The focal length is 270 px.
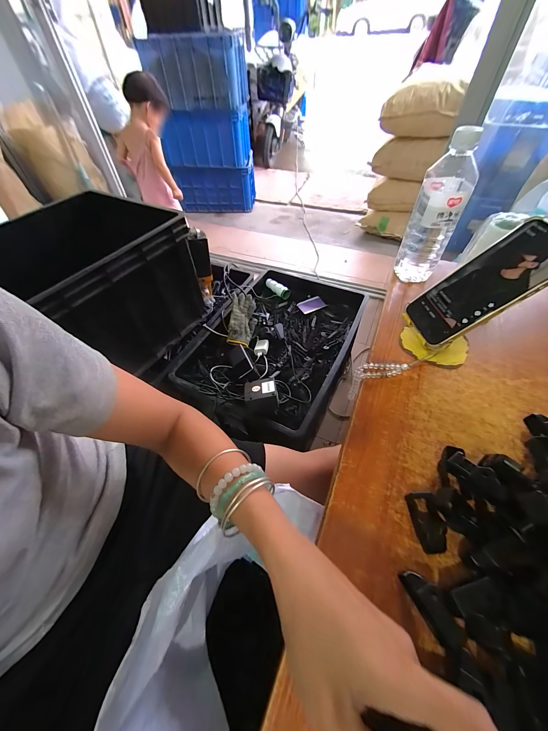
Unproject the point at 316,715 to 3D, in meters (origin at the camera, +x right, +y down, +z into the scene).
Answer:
(0.022, 0.177, 0.136)

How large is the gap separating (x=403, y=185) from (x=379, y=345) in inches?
66.98

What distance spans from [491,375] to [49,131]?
2.668 m

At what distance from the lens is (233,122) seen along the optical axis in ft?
5.665

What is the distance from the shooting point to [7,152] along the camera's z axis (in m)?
1.759

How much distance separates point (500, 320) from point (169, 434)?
51.6 cm

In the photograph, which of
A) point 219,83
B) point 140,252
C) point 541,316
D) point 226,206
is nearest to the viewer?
point 541,316

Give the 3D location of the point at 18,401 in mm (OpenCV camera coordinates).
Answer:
(-159, 22, 168)

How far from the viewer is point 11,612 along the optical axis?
21.7 centimetres

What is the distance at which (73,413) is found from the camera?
0.200 metres

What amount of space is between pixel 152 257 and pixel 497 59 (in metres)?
1.195

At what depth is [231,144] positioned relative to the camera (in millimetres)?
1817

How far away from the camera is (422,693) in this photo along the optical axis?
0.440ft

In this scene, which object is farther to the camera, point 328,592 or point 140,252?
point 140,252

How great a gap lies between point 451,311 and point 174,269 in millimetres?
641

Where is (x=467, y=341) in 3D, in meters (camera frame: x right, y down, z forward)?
(0.289, -0.036, 0.402)

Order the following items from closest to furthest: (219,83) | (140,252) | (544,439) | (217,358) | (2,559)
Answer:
(2,559), (544,439), (140,252), (217,358), (219,83)

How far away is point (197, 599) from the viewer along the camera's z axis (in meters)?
0.351

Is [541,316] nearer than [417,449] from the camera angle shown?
No

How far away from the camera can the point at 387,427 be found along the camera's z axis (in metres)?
0.324

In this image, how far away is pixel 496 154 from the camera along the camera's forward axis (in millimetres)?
1288

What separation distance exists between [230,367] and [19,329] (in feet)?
2.193

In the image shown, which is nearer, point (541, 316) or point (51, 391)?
point (51, 391)
